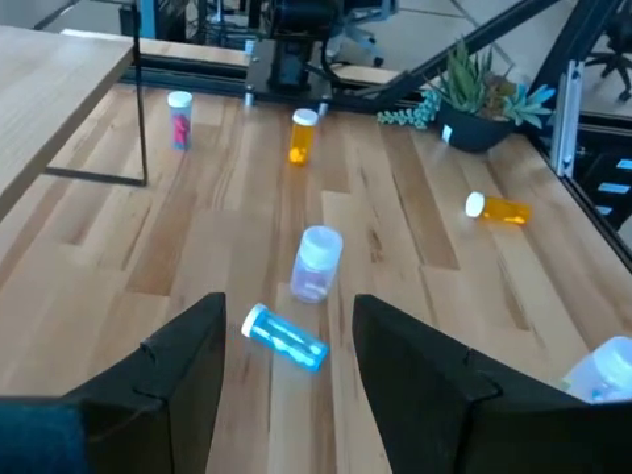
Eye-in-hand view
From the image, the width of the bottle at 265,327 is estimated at 0.02 m.
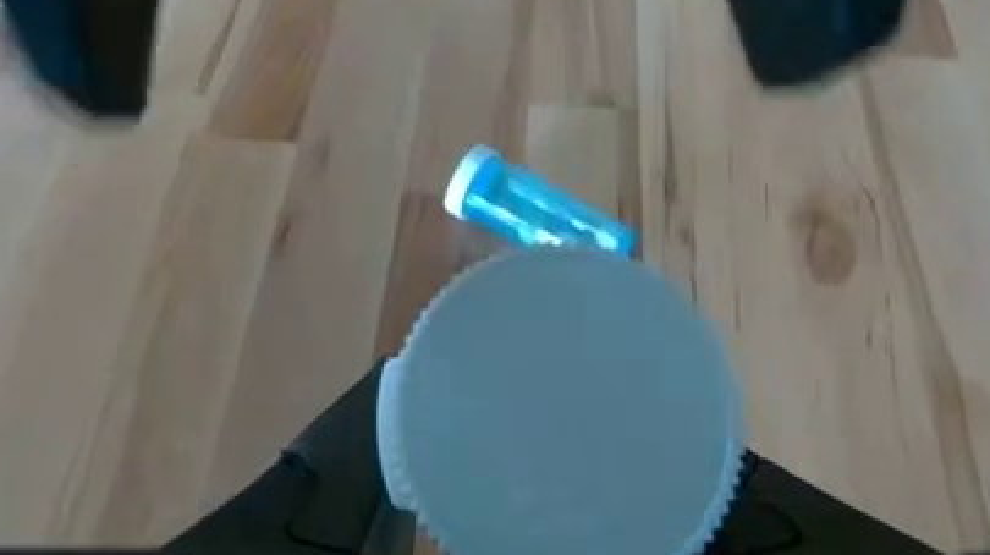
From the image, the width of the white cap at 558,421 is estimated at 0.03 m.
